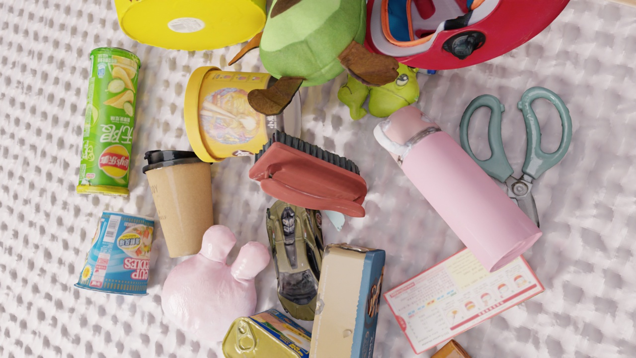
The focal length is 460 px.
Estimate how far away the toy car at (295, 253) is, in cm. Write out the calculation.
Edges: (293, 205), (302, 320)
Actual size across the view ≈ 14.6 cm
Apparent size = √((302 − 293)² + (320 − 205)²) = 115 px
Distance from the camera = focal length × actual size ÷ apparent size = 460 × 14.6 ÷ 115 = 58.4 cm
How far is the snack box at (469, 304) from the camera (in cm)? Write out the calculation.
Edges: (398, 324), (524, 258)
Actual size across the view ≈ 15.9 cm
Apparent size = √((524 − 398)² + (324 − 258)²) = 142 px
Distance from the camera = focal length × actual size ÷ apparent size = 460 × 15.9 ÷ 142 = 51.5 cm
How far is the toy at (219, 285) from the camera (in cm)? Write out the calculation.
Edges: (260, 242), (182, 331)
Actual size across the view ≈ 15.0 cm
Apparent size = √((260 − 182)² + (331 − 242)²) = 118 px
Distance from the camera = focal length × actual size ÷ apparent size = 460 × 15.0 ÷ 118 = 58.5 cm
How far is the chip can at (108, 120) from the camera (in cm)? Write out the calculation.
Edges: (115, 47), (102, 193)
Actual size across the view ≈ 22.0 cm
Apparent size = √((115 − 102)² + (193 − 47)²) = 147 px
Distance from the camera = focal length × actual size ÷ apparent size = 460 × 22.0 ÷ 147 = 68.8 cm
